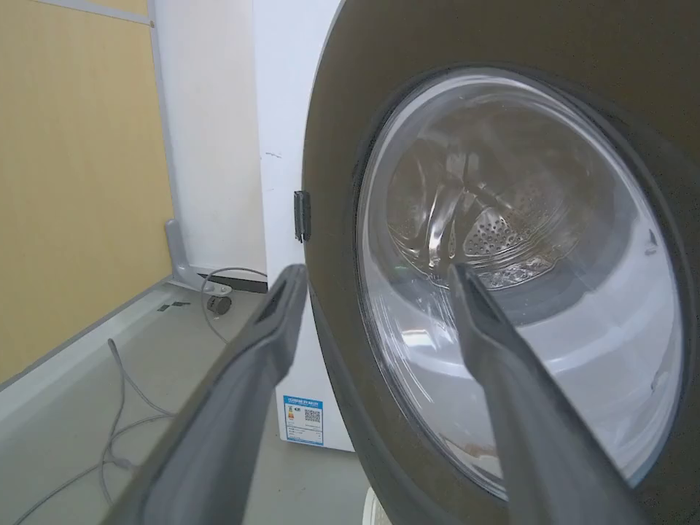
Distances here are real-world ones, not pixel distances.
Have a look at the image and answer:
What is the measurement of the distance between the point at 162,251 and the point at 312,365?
738 mm

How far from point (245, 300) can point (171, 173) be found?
1.410 ft

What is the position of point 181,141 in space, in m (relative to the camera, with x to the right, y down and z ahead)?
(-0.479, -0.342, 1.042)

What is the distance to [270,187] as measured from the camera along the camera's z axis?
460mm

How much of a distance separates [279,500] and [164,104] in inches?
39.28

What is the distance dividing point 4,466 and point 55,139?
2.047ft

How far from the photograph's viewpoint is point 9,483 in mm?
630

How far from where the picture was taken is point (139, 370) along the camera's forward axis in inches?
35.07

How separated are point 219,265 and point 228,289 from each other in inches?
4.33

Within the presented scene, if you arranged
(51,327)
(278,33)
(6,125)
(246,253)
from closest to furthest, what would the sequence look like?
(278,33) < (6,125) < (51,327) < (246,253)

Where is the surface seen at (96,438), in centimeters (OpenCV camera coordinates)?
(-48.6, 33.8, 71.7)

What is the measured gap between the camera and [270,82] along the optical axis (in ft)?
1.342

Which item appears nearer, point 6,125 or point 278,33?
point 278,33

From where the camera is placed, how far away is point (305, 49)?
38.8 cm

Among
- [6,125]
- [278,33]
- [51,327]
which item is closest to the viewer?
[278,33]

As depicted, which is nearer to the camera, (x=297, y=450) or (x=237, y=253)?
(x=297, y=450)

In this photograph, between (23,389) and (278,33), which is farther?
(23,389)

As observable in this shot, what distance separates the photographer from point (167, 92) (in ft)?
3.242

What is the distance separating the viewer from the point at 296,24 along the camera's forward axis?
379mm

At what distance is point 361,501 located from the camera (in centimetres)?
58.7

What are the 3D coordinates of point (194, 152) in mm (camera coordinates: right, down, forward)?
(-444, -314, 1046)

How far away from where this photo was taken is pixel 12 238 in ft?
2.347

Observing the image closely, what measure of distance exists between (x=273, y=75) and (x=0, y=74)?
586 millimetres
